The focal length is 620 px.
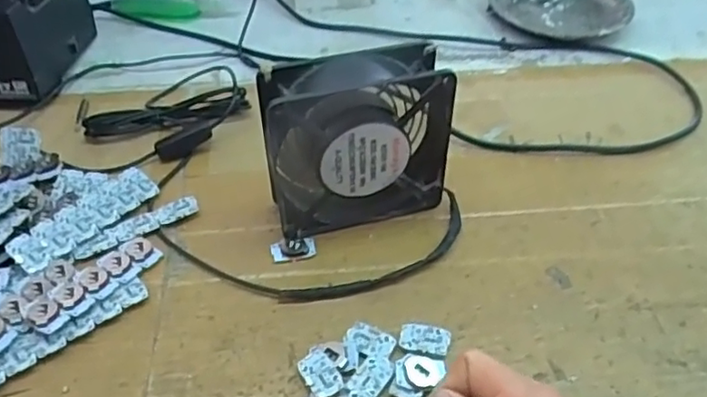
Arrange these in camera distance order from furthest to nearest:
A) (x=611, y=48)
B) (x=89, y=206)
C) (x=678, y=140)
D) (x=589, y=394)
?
(x=611, y=48) > (x=678, y=140) > (x=89, y=206) > (x=589, y=394)

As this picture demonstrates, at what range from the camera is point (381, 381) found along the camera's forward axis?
355 mm

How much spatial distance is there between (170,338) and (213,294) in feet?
0.130

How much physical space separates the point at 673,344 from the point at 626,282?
0.159 feet

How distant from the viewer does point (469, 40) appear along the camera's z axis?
0.631 m

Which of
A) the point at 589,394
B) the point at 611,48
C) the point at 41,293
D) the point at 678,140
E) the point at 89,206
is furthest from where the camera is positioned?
the point at 611,48

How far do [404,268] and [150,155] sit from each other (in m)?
0.227

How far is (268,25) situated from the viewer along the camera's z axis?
2.099ft

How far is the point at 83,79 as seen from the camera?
580mm

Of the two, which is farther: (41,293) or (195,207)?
(195,207)

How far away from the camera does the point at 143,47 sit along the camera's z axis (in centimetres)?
62.9

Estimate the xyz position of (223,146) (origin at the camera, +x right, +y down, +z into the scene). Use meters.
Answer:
(-0.106, -0.043, 0.505)

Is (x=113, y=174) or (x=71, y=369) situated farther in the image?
(x=113, y=174)

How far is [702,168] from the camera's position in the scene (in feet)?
1.613

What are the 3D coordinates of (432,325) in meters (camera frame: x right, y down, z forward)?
(0.049, 0.078, 0.379)

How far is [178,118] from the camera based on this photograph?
526 millimetres

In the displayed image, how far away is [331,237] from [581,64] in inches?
12.72

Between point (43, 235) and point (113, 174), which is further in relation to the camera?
point (113, 174)

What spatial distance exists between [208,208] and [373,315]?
0.503 ft

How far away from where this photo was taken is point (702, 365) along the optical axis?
368 millimetres

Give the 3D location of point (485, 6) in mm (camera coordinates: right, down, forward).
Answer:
(142, -207, 667)

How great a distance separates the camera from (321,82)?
0.390 meters

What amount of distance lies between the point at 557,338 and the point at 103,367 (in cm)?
27.3
